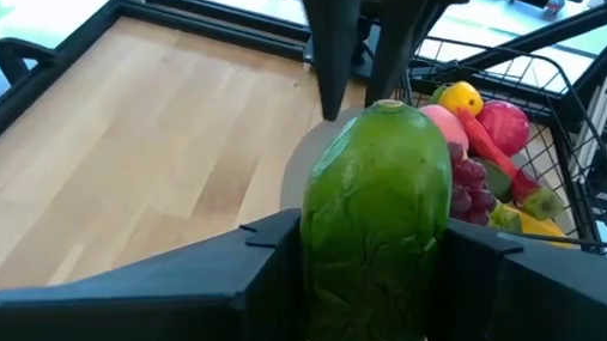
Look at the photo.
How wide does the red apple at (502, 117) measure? approximately 7.5 centimeters
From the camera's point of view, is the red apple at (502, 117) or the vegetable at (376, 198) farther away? the red apple
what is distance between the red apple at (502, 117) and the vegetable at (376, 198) approximately 47.4 centimeters
